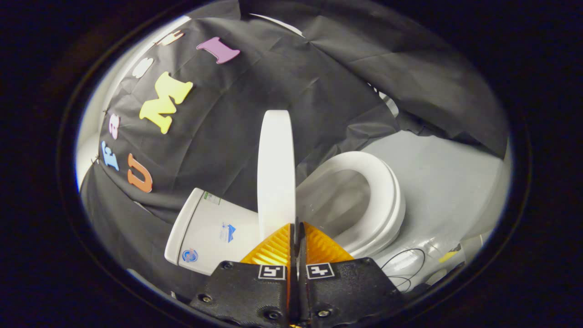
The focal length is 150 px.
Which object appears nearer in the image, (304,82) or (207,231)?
(207,231)

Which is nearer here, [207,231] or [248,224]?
[207,231]

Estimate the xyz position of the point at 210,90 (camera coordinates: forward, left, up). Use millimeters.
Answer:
(643, 503, 512)

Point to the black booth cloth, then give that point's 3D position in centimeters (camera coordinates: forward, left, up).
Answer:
(255, 95), at (75.7, 24.1, 48.2)

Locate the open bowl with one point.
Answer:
[334, 205]

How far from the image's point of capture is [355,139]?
1.02 m

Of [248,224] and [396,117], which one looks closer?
[248,224]

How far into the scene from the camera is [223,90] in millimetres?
675

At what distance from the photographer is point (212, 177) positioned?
92.5 cm

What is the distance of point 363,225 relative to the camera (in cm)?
25.3

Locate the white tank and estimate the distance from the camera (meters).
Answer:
(212, 232), 0.350 meters

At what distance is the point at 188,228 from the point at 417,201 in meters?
0.86

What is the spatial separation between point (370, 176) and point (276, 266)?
0.32 meters

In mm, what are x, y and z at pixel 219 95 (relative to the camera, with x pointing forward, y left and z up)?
(682, 451, 477)

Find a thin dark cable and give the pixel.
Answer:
(424,258)

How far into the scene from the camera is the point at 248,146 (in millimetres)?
913

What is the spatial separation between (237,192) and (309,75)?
1.06 metres

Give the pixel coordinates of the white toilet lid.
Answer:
(276, 168)

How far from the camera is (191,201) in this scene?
0.40m

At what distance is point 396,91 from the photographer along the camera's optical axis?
1.476 feet

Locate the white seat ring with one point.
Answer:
(385, 196)

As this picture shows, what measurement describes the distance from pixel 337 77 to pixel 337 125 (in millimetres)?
394

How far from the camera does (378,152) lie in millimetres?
871
